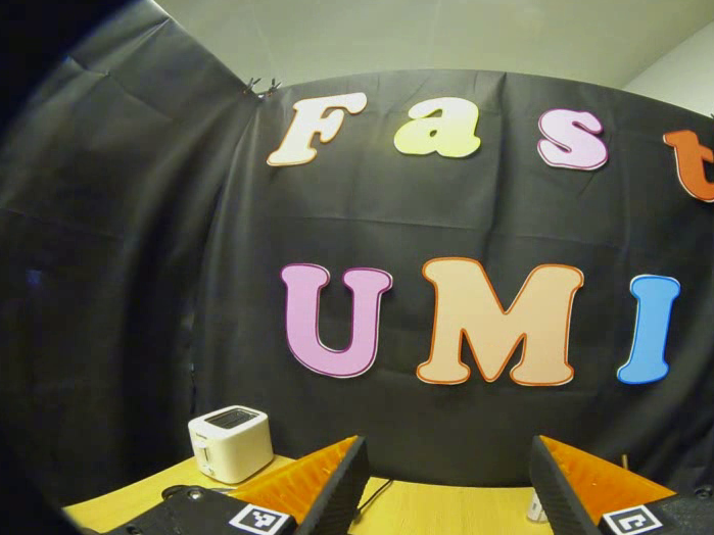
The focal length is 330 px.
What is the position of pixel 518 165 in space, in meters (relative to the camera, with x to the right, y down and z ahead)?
(0.369, -0.290, 0.683)

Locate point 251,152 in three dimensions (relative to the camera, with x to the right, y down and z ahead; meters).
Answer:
(-0.374, -0.429, 1.000)

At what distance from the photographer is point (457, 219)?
699mm

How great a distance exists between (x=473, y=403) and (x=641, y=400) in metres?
0.414

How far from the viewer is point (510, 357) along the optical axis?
1.957 ft

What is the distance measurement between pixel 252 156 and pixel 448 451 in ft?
3.634

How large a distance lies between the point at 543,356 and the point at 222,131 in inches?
47.95

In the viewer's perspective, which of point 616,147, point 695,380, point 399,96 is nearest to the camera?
point 695,380

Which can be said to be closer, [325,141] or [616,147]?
[616,147]

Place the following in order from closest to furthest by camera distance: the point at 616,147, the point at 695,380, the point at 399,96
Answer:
1. the point at 695,380
2. the point at 616,147
3. the point at 399,96

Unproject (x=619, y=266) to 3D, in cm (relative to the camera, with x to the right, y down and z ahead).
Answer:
(57.5, -1.5, 55.4)

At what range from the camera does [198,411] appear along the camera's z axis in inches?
33.62

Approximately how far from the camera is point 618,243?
1.854ft

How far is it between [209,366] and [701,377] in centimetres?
134.3

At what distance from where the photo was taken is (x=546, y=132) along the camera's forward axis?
0.678 meters

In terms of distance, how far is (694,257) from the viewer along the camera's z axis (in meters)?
0.483

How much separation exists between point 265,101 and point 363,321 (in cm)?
98.7

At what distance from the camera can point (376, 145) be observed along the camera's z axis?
0.821 meters

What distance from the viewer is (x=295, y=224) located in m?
0.853

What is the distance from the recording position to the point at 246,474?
0.615m

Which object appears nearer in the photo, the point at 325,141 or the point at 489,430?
the point at 489,430

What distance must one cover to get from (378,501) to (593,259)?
2.607ft

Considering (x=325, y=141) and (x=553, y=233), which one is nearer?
(x=553, y=233)
